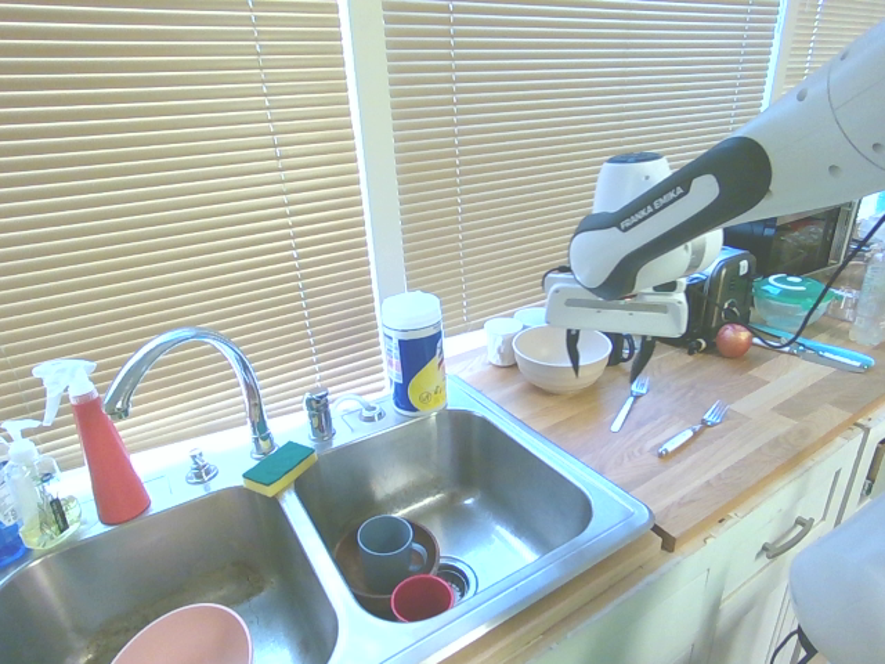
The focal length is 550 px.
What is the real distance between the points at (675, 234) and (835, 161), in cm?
13.1
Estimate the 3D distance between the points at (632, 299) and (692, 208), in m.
0.289
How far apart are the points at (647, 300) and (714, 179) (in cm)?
31.1
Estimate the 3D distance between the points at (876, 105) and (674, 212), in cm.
16.0
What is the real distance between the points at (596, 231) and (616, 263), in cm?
4.2
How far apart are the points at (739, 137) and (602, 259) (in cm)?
17.6
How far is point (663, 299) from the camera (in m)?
0.740
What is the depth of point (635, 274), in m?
0.578
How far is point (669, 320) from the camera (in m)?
0.764
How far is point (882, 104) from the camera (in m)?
0.368
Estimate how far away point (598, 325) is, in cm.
79.8
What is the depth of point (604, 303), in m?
0.779
